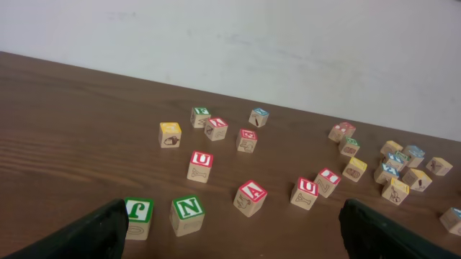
[INFO] wrist cam up-down from the tool axis to the green cube (cm; use signs: + is up): -10.8
[INFO] the green cube side relative to gripper (left/right): left
[INFO] the green cube along-axis offset from the gripper tips (cm): 9.9
